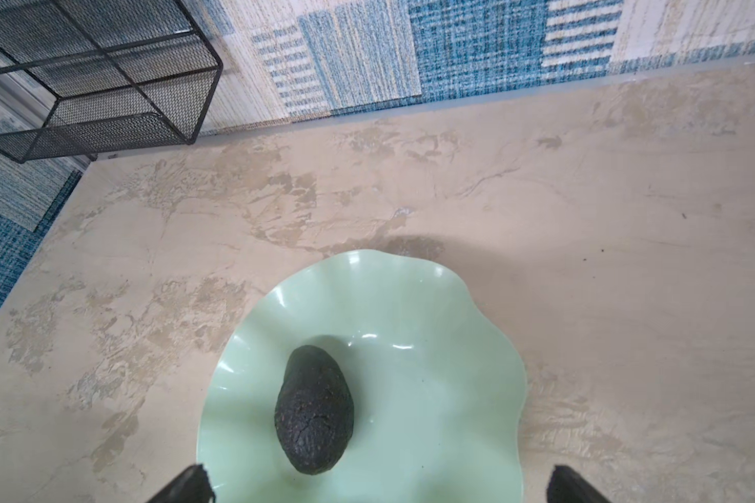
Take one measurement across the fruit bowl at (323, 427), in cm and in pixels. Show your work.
Physical size: about 21.8 cm
Edges: (200, 427), (516, 427)
Size in pixels = 516 - 200 = 316 px
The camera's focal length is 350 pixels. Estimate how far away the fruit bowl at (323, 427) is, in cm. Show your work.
Depth = focal length * physical size / size in pixels = 350 * 21.8 / 316 = 24.1 cm
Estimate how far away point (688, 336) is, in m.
0.25
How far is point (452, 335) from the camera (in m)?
0.25
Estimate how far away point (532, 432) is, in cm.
24.9
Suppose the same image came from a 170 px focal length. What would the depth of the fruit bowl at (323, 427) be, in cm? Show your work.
Depth = focal length * physical size / size in pixels = 170 * 21.8 / 316 = 11.7 cm
